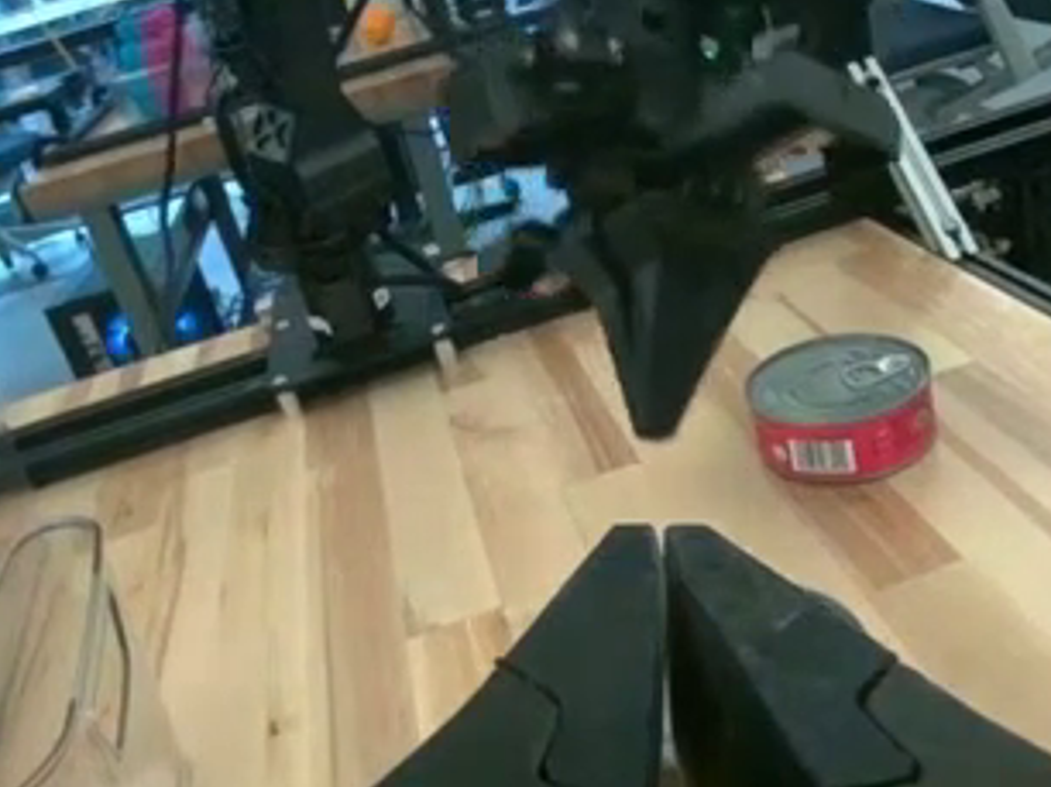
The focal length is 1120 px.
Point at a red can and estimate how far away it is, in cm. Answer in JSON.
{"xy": [839, 390], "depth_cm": 50.6}
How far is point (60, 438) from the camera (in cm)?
75.6
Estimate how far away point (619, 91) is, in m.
0.370
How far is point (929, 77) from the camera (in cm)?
233.1
